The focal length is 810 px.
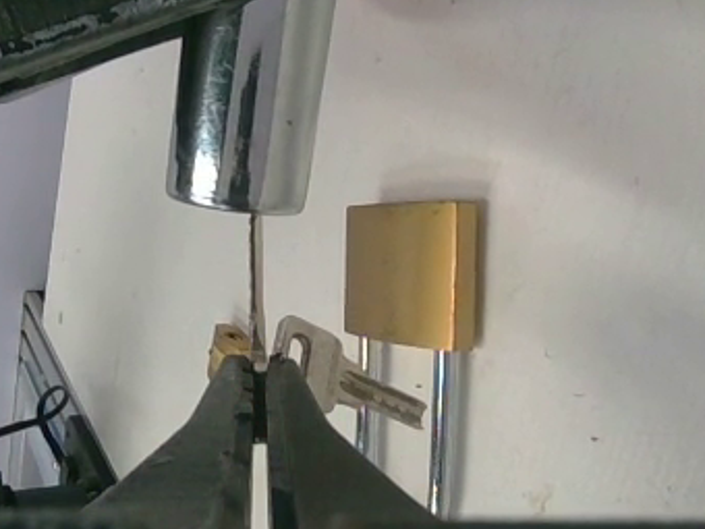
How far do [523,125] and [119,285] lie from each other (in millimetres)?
357

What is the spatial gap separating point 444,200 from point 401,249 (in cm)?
2.3

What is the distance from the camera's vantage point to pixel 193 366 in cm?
42.3

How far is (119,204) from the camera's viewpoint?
530 mm

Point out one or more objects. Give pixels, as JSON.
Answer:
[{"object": "key", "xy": [256, 283]}]

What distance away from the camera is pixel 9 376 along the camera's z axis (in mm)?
802

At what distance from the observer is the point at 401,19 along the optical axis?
0.286m

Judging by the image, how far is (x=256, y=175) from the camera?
0.131 meters

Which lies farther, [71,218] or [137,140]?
[71,218]

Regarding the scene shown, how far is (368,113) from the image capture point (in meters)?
0.300

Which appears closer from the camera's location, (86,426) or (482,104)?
(482,104)

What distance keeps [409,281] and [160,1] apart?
0.495 feet

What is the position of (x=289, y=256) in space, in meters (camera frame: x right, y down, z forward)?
(-0.028, -0.003, 0.345)

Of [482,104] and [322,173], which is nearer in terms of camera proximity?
[482,104]

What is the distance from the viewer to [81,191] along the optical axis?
60.6 cm

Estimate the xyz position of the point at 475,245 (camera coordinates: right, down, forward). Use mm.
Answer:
(37, -6, 251)

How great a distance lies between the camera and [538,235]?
0.762 feet

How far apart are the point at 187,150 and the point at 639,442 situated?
0.446 ft
